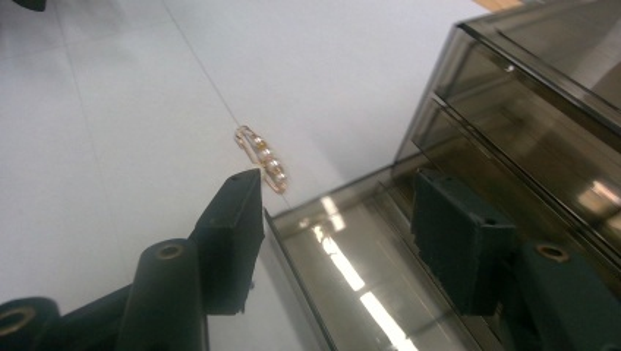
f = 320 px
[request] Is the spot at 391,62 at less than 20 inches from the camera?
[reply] yes
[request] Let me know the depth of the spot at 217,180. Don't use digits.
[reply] eight inches
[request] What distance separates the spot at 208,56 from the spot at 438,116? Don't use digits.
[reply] eight inches
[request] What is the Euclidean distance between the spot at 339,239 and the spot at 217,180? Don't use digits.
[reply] three inches
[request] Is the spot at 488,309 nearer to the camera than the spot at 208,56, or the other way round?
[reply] the spot at 488,309
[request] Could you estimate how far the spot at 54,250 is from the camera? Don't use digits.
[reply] seven inches
